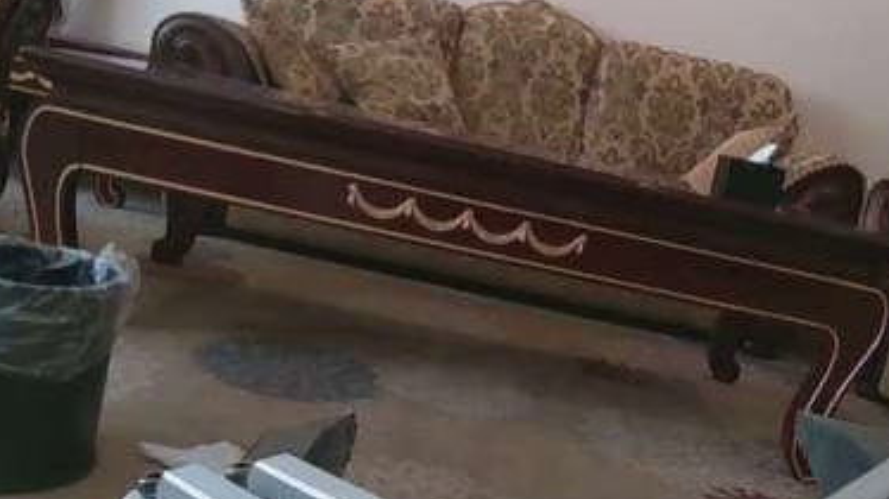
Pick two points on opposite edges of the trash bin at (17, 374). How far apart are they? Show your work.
Actual size ≈ 33.8 cm
Endpoints: (5, 493), (31, 242)
Size in pixels = √((31 - 5)² + (493 - 242)²) = 252 px
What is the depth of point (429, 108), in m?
3.176
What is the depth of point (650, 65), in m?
3.482
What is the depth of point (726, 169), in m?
1.902
